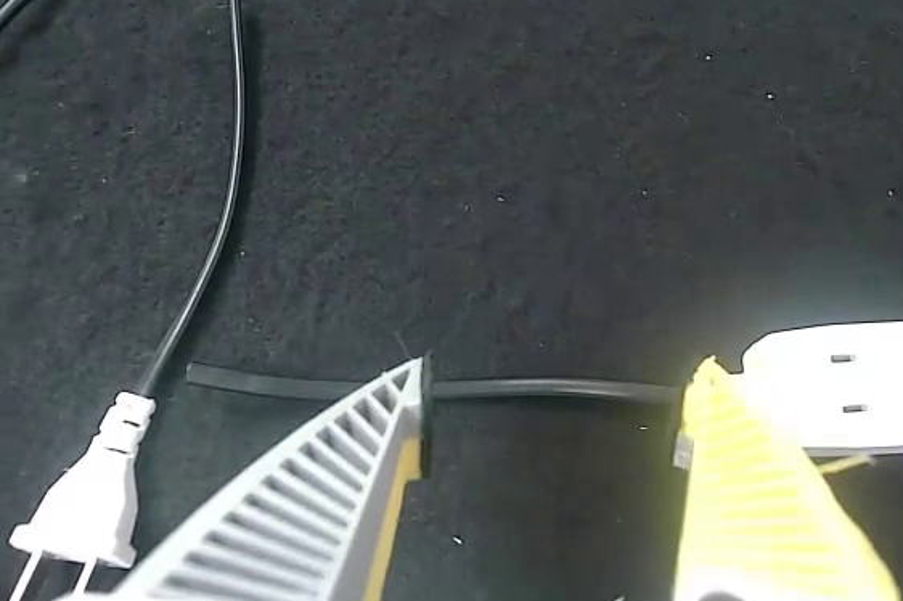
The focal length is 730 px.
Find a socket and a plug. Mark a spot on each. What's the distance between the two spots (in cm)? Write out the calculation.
Socket: pixel (860, 389), depth ≈ 17.0 cm
Plug: pixel (89, 495), depth ≈ 16.4 cm
Offset across the image ≈ 17.7 cm
Depth offset = 17.0 − 16.4 = 0.6 cm
Straight-line distance = √(offset across the image² + depth offset²) = √(17.7² + 0.6²) = 17.7 cm
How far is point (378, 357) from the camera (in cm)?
19.0
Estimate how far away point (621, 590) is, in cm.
16.8
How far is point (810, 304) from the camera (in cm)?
19.9
